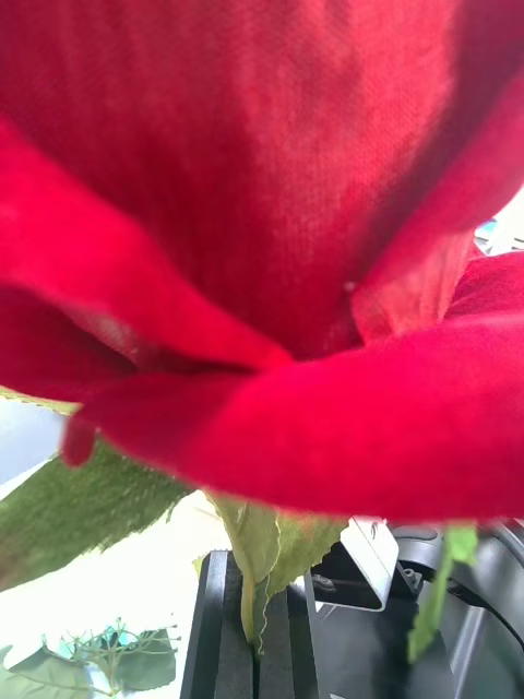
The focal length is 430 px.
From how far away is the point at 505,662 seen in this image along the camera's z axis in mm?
147

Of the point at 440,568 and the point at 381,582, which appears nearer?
the point at 381,582

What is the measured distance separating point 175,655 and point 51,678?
110mm

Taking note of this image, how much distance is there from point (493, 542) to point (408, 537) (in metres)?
0.038

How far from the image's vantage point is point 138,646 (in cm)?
41.1

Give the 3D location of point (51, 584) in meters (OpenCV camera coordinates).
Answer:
(-0.226, 0.256, 0.460)

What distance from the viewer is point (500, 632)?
152mm

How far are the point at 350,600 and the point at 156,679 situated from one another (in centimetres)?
36.5

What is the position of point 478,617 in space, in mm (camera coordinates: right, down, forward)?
(80, 98, 154)

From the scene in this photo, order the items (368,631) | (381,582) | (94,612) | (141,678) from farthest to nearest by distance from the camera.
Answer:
(94,612)
(141,678)
(368,631)
(381,582)

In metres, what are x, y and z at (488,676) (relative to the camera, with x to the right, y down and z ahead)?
(0.075, 0.108, 0.140)

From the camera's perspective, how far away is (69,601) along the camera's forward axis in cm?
44.9

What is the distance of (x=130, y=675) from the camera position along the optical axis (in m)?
0.393

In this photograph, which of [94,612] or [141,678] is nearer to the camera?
[141,678]

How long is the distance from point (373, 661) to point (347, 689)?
13 mm

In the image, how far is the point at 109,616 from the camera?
0.447 m

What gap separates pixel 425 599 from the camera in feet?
0.528

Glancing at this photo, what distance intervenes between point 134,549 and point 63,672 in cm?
16.6

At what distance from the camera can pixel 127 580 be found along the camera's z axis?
1.623ft

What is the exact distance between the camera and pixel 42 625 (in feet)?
1.365

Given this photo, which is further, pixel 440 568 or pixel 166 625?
pixel 166 625

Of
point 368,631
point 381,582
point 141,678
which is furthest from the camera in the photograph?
point 141,678

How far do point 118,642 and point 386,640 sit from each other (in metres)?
0.364
